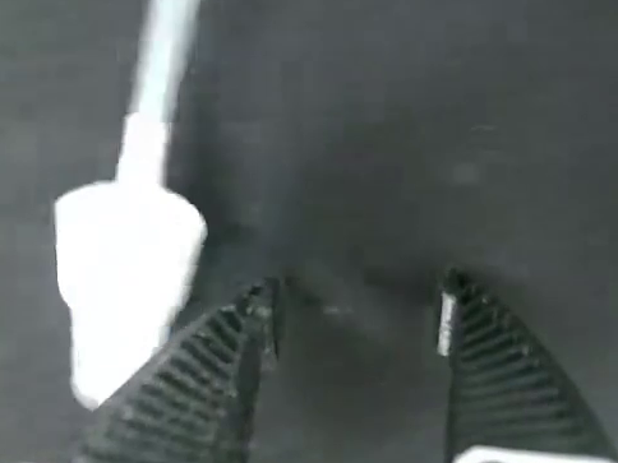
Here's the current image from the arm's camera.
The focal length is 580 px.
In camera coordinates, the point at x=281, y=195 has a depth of 115 millimeters.
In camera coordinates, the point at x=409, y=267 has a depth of 122 millimeters.
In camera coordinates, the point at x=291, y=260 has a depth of 121 millimeters.
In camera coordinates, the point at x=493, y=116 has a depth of 109 millimeters.
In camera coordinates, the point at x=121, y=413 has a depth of 92 millimeters.
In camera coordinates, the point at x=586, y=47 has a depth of 104 millimeters.
